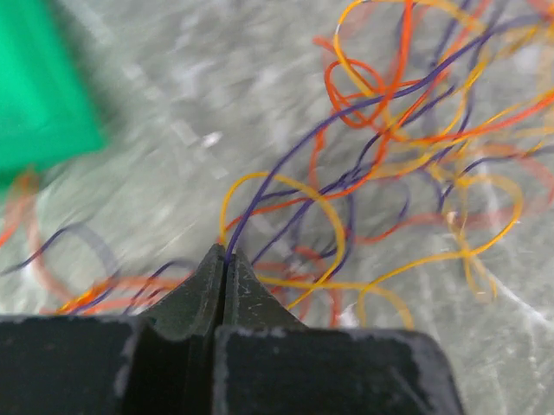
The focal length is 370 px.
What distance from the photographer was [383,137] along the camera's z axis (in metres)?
0.215

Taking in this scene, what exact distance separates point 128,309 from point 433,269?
172mm

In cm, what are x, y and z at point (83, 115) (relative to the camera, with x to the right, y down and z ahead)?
(-8.8, -4.2, 16.3)

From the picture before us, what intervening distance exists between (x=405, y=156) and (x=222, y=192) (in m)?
0.105

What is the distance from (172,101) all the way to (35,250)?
0.110m

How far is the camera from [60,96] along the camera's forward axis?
15.7 cm

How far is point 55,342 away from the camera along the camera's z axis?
31 millimetres

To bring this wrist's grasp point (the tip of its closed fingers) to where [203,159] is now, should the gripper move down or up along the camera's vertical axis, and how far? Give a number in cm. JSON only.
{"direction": "up", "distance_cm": 4.5}

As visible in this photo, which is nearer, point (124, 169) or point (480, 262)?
point (124, 169)

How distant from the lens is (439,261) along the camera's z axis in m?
0.219

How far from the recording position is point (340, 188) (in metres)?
0.212

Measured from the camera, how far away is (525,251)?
0.226 metres

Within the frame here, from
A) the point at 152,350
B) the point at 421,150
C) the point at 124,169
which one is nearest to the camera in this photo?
the point at 152,350

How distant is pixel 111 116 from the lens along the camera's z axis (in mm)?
197

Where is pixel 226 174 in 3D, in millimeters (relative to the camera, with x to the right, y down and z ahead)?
(-28, -18, 204)

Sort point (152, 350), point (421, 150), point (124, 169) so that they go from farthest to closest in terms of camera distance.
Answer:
point (421, 150) → point (124, 169) → point (152, 350)

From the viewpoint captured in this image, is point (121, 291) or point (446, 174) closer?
point (121, 291)

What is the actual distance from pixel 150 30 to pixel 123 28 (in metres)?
0.015

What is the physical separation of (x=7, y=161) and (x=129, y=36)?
0.103m

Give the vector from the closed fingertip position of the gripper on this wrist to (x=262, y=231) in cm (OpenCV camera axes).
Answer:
(1.0, -0.5, 5.9)

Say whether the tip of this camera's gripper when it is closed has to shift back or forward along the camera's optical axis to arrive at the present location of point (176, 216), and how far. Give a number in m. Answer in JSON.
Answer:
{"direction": "forward", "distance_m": 0.053}

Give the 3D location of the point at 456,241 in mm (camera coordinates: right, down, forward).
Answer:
(102, 19, 221)

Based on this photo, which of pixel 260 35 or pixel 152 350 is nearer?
pixel 152 350

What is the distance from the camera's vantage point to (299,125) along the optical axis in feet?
0.686

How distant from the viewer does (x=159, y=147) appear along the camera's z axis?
0.656ft

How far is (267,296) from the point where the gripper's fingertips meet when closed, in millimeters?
56

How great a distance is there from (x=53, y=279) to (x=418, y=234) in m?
0.204
